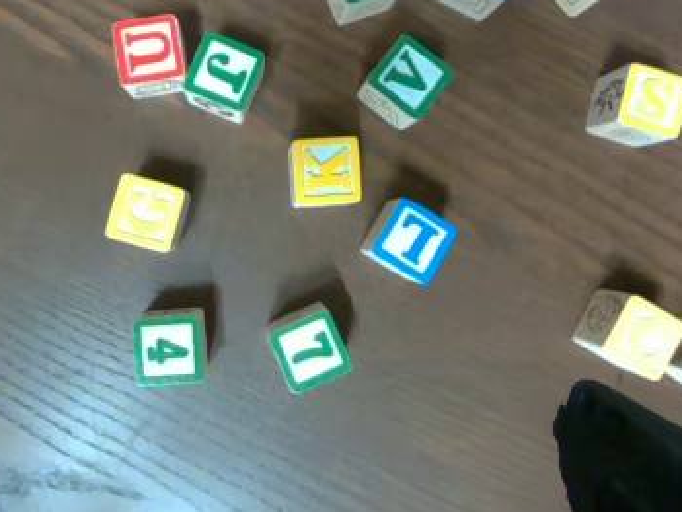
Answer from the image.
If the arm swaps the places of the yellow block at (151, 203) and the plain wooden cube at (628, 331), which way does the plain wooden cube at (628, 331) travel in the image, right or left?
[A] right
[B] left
[B] left
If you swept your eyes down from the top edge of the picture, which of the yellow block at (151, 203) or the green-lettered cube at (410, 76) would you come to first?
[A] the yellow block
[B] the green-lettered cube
[B] the green-lettered cube
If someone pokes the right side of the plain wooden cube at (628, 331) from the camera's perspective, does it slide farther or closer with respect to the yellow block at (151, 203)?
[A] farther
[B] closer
[B] closer
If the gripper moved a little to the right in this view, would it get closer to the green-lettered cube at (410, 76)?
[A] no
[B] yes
[B] yes
